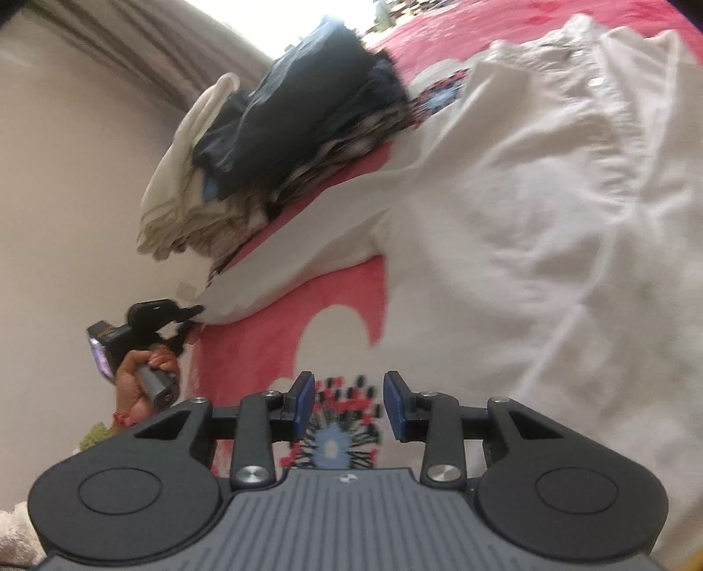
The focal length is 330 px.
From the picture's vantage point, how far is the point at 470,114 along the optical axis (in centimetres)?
27.4

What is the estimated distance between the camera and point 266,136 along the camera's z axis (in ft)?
1.38

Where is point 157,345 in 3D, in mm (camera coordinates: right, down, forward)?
(-256, 55, 373)

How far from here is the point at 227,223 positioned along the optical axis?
576mm

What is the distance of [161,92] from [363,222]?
1.85 m

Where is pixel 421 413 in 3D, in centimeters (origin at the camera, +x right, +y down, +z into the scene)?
(2.1, 3.4, 9.5)

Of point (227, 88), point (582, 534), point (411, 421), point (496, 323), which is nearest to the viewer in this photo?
point (582, 534)

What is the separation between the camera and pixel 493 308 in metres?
0.20

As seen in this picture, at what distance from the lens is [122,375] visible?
12.30 inches

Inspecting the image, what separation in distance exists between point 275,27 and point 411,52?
7.202 ft

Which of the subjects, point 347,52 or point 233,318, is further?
point 233,318

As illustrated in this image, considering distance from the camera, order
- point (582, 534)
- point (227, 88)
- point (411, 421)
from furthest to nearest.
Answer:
point (227, 88), point (411, 421), point (582, 534)

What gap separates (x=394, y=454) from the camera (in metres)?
0.22

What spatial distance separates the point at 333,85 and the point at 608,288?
0.39 m

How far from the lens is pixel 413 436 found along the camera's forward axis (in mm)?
95

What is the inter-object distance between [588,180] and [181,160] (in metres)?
0.55

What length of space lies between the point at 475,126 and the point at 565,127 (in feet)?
0.30

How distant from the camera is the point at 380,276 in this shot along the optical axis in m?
0.30

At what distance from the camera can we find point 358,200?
1.153 ft

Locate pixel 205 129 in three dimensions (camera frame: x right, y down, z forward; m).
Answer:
(-0.244, -0.290, 0.449)

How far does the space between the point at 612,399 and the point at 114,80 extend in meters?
2.15

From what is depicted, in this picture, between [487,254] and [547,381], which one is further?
[487,254]
